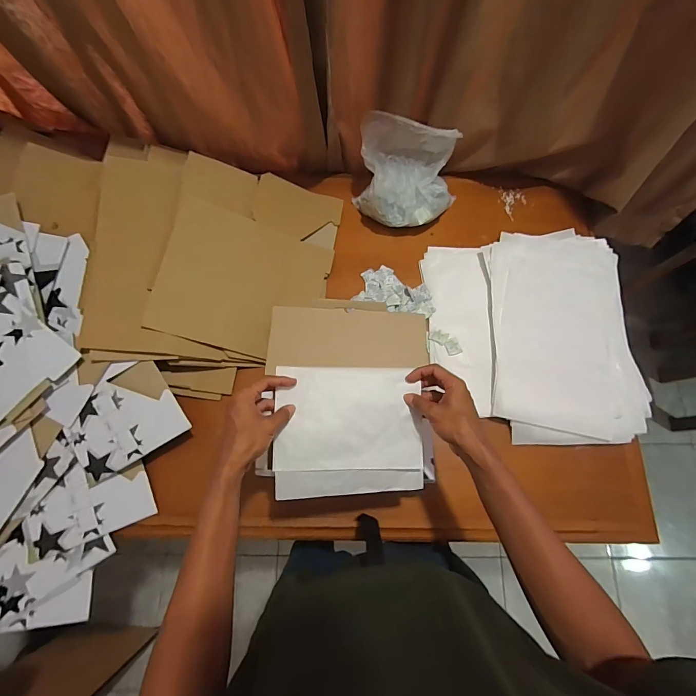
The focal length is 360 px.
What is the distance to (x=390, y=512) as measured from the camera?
64.7cm

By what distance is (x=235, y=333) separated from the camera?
0.698 meters

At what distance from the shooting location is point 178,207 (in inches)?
27.35

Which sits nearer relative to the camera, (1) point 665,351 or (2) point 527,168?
(2) point 527,168

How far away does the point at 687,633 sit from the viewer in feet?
4.039

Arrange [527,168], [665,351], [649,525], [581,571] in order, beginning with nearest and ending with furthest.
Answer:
[581,571], [649,525], [527,168], [665,351]

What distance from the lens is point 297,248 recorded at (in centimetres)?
77.2

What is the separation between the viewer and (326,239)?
0.792 metres

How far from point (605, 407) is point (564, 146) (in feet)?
1.713

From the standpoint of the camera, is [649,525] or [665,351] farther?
[665,351]

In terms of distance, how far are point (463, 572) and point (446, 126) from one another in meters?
0.831

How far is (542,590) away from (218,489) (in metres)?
0.366

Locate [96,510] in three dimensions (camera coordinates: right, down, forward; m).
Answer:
(-0.442, 0.286, 0.633)

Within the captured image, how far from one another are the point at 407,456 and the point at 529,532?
7.04 inches

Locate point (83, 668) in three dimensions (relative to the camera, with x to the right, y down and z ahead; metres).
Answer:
(-0.769, 0.931, 1.047)

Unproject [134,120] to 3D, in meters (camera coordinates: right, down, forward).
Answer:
(-0.438, -0.467, 0.738)

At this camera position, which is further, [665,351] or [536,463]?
[665,351]

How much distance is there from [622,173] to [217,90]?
0.771 meters

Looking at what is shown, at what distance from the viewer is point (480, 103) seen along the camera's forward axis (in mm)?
676

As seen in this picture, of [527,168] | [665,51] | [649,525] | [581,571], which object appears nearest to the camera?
[581,571]

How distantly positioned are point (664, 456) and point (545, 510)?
1346 millimetres

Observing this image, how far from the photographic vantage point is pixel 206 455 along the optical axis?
70.5 centimetres

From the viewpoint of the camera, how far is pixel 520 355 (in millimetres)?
708
